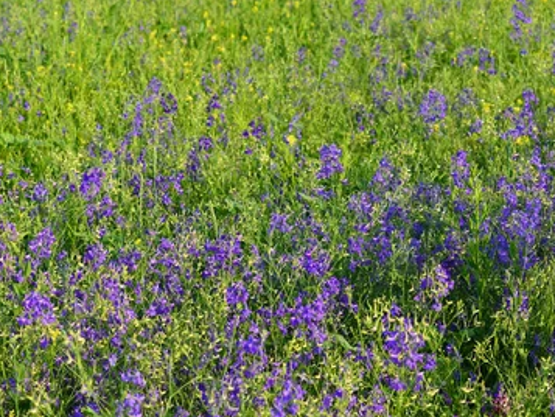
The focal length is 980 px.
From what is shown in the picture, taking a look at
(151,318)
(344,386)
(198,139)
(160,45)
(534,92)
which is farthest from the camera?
(160,45)

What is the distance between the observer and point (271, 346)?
3.22 meters

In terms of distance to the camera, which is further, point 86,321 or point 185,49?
point 185,49

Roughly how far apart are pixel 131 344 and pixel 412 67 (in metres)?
3.66

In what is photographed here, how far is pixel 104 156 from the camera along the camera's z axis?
4.34 meters

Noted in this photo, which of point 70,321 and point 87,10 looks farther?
point 87,10

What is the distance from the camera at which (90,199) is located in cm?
396

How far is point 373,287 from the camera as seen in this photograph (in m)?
3.50

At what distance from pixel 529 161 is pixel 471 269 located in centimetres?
76

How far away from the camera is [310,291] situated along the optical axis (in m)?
3.31

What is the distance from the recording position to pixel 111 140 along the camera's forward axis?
15.7ft

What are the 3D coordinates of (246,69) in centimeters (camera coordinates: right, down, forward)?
(-19, -84, 596)

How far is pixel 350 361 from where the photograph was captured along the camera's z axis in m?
2.96

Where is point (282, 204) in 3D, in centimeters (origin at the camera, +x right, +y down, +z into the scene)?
(2, -2, 420)

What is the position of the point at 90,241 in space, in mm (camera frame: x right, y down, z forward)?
(-724, 129, 3771)

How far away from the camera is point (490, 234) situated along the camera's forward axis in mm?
3570

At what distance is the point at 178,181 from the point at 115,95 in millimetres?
1485

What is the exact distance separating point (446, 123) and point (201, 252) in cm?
198

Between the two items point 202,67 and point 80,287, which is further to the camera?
point 202,67

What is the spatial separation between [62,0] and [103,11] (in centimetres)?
51

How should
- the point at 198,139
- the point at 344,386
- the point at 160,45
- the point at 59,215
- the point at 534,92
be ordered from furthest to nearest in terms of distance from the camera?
1. the point at 160,45
2. the point at 534,92
3. the point at 198,139
4. the point at 59,215
5. the point at 344,386

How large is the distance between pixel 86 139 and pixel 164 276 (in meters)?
1.81

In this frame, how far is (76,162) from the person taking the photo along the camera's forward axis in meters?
3.86
